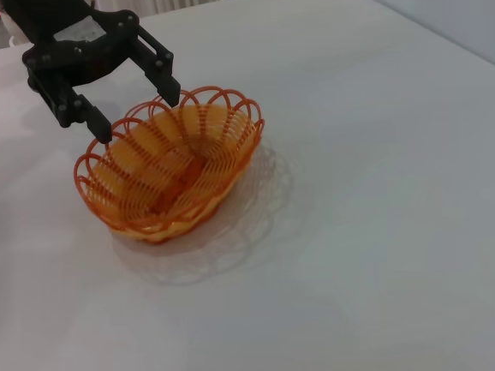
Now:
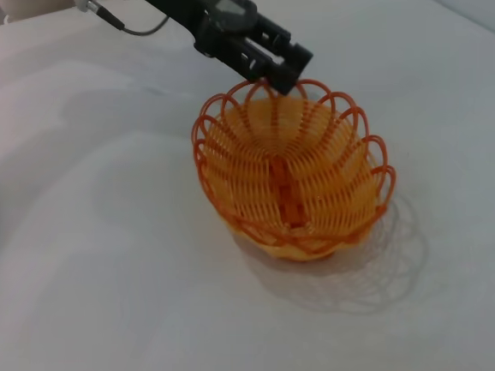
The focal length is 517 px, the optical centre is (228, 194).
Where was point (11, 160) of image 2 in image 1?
[20, 177]
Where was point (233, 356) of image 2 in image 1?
[232, 366]
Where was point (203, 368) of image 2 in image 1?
out of view
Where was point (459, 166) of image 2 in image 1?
[450, 188]
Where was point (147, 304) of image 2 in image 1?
[150, 316]
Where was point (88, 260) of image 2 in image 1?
[94, 273]
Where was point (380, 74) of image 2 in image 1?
[376, 99]
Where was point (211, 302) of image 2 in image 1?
[212, 314]
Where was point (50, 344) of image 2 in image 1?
[56, 353]
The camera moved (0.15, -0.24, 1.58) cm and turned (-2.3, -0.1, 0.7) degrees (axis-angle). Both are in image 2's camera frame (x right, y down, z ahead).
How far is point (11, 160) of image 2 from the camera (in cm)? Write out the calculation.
Match in image 1: (20, 177)
Lens distortion: small
With the camera's turn undone = (20, 177) rotated by (2.3, 0.1, -0.7) degrees = (20, 159)
Shift in x = 20 - 11 = 9 px, too small to triangulate
Estimated depth: about 44.3 cm
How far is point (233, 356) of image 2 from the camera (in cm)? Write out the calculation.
Match in image 1: (232, 366)
Lens distortion: small
With the camera's turn undone = (232, 366) rotated by (2.3, 0.1, -0.7) degrees = (235, 343)
Shift in y = 343 - 356 = -13 px
Pixels from centre = 343 - 194 = 149 px
Depth = (focal length * move down - pixels from centre * move ahead) / shift = (517 * (-0.24) - 149 * 1.58) / (-13) = (-124.08 - 235.42) / (-13) = -359.5 / (-13) = 27.7 cm
